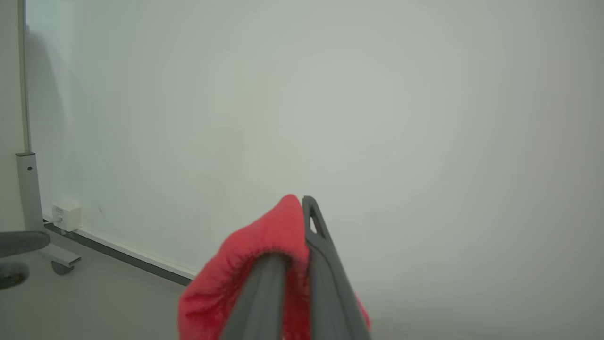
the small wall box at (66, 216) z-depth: 79.9 cm
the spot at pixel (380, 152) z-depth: 56.5 cm
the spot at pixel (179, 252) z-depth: 78.2 cm
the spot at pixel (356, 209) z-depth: 61.3 cm
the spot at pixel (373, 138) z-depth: 56.2 cm
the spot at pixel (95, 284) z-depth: 72.5 cm
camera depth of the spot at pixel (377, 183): 58.4 cm
